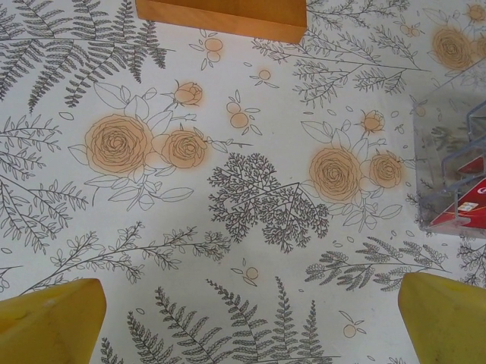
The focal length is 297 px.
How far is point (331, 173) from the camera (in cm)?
21.0
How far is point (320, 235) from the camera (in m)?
0.199
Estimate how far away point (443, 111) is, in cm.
24.4
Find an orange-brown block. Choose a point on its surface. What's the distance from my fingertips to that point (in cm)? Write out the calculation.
Where the fingertips would meet: pixel (251, 290), depth ≈ 9.4 cm
Orange-brown block: pixel (221, 14), depth ≈ 20.3 cm
Forward = object depth − fingertip depth = 20.3 − 9.4 = 10.9 cm
Right of the fingertips ≈ -1.9 cm
Down from the fingertips ≈ -15.1 cm
Straight-line distance = √(forward² + right² + down²) = √(10.9² + (-1.9)² + (-15.1)²) = 18.7 cm
